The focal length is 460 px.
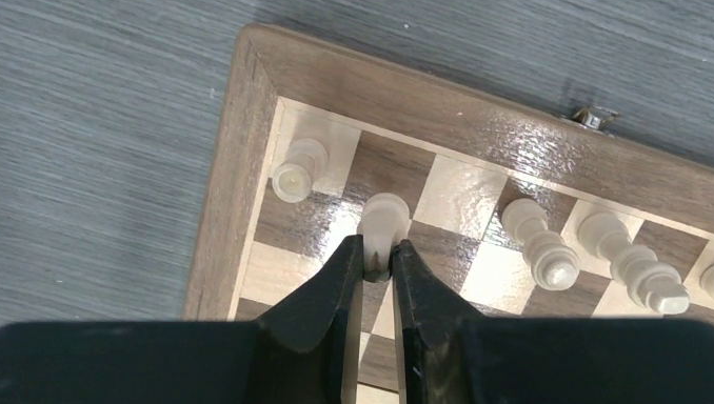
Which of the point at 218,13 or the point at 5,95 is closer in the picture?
the point at 218,13

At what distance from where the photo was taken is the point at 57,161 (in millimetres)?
218

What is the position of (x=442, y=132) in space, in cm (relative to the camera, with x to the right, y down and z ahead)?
(3.3, -2.7, 17.4)

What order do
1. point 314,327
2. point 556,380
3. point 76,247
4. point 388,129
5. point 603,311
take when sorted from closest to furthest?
point 556,380 < point 314,327 < point 388,129 < point 603,311 < point 76,247

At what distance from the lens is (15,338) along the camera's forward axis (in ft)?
0.115

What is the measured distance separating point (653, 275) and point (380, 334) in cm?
11.5

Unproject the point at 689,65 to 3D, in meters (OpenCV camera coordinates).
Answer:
(0.140, -0.057, 0.180)

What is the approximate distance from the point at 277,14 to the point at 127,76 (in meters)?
0.071

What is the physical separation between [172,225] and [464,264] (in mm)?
140

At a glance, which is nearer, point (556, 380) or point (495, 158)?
point (556, 380)

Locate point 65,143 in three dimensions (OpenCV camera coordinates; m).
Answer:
(-0.133, -0.027, 0.215)

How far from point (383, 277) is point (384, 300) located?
64mm

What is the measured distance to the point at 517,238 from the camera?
0.173 m

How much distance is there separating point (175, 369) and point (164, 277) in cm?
22.3

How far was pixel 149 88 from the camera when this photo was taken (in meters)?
0.202

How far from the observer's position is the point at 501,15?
0.589 ft

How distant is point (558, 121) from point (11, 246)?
0.265 m

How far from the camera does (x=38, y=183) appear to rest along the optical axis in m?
0.223

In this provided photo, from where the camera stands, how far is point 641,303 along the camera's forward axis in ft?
0.467

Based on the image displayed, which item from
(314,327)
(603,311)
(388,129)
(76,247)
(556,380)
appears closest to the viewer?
(556,380)

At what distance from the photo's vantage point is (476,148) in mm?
175

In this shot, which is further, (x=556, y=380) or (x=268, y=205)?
(x=268, y=205)

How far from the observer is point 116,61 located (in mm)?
199
